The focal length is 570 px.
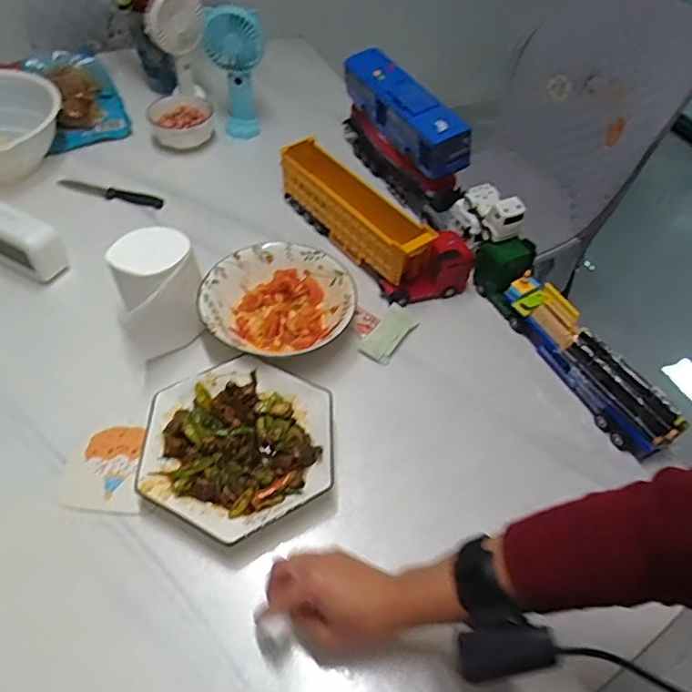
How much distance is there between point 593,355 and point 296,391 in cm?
34.6

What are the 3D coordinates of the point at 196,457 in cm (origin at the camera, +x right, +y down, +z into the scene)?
(-15.6, 11.6, 59.2)

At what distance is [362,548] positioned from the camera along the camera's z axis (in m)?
0.59

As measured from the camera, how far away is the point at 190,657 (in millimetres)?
509

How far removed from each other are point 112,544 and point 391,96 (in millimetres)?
677

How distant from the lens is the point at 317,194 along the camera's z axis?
82.0cm

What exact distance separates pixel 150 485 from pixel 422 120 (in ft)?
1.91

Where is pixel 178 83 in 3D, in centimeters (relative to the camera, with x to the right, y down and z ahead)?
(-30.7, -48.0, 103.7)

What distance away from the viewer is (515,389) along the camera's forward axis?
2.389 ft

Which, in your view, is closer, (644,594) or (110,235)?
(644,594)

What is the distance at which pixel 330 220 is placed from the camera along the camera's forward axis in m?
0.82

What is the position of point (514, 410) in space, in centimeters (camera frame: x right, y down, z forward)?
(21.0, 8.0, 70.7)

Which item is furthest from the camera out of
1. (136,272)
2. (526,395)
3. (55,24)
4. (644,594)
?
(55,24)

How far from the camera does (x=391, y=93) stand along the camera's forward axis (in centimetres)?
81.3

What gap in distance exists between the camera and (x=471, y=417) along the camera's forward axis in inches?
27.11

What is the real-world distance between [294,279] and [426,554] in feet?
1.24

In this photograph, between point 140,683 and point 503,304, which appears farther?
point 503,304

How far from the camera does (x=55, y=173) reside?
906 mm

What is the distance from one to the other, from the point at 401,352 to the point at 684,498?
40.6 cm

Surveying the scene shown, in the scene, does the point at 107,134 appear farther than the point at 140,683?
Yes

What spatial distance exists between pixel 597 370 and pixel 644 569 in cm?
32.4

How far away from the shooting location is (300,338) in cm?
70.7

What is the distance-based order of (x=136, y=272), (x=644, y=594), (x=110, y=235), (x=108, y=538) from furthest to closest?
(x=110, y=235)
(x=136, y=272)
(x=108, y=538)
(x=644, y=594)
